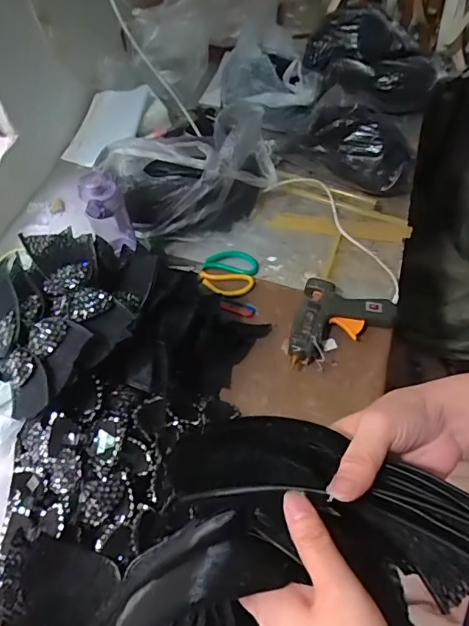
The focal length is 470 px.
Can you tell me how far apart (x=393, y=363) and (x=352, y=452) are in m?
1.11

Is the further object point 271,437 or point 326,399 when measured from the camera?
point 326,399

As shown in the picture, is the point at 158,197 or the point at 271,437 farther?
the point at 158,197

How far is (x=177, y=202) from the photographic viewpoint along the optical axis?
2.849ft

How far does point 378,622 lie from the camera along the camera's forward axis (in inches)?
9.12

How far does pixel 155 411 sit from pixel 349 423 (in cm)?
37.8

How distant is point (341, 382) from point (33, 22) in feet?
3.05

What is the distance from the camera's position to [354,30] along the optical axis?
101.3 cm

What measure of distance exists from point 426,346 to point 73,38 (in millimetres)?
1177

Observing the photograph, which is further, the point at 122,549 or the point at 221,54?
the point at 221,54

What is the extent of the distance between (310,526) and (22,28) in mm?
1085

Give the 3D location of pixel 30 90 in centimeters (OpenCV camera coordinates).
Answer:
(-45.7, -49.8, 105.8)

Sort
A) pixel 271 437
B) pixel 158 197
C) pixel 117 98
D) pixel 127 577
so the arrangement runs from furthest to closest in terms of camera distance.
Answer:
1. pixel 117 98
2. pixel 158 197
3. pixel 127 577
4. pixel 271 437

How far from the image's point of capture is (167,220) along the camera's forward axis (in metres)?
0.89

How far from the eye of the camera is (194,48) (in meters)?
1.15

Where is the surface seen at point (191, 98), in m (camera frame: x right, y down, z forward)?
(-0.107, -0.531, 1.166)

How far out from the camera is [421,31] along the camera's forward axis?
1.11 metres

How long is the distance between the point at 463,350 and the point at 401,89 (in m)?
0.72

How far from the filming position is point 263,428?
304 mm

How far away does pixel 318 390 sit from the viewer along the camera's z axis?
0.74m

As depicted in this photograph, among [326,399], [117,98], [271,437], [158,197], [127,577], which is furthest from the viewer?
[117,98]

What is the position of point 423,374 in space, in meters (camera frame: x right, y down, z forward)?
(0.537, 0.175, 1.339)

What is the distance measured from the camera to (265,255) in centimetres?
92.0
